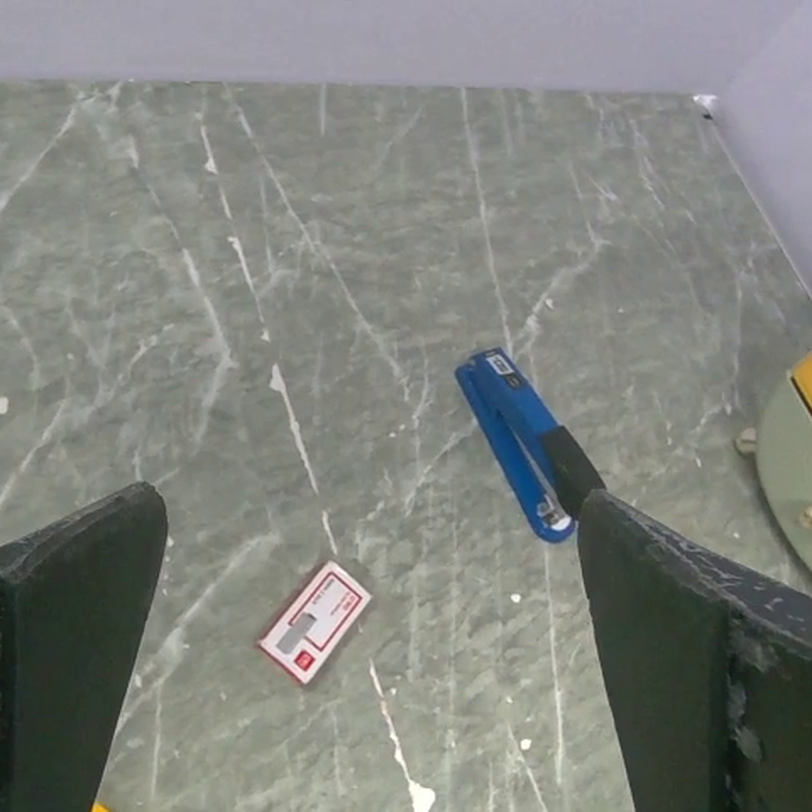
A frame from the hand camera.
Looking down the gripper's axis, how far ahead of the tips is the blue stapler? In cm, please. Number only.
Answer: 21.3
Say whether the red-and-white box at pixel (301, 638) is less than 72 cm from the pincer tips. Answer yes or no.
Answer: Yes
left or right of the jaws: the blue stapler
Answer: right
